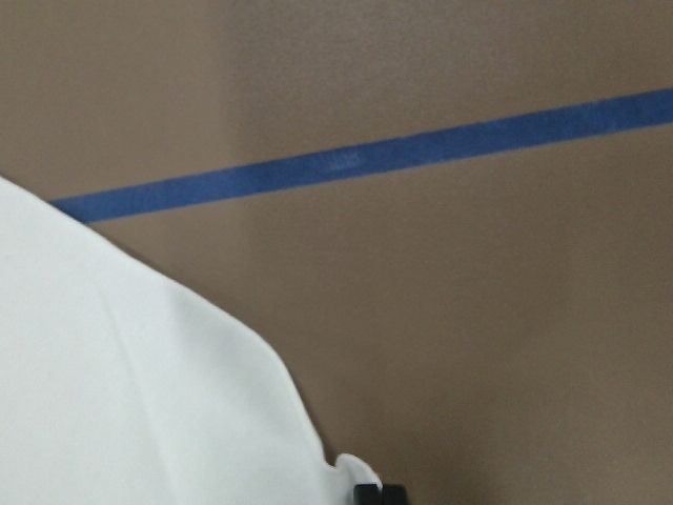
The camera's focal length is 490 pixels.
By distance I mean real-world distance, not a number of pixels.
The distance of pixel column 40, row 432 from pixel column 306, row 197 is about 13.4 centimeters.
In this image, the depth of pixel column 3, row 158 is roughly 17.2 centimeters.
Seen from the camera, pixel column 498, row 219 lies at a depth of 15.5 centimeters.
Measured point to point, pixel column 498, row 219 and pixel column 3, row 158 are 17.3 centimeters apart.
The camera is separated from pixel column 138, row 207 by 16.8 centimeters.
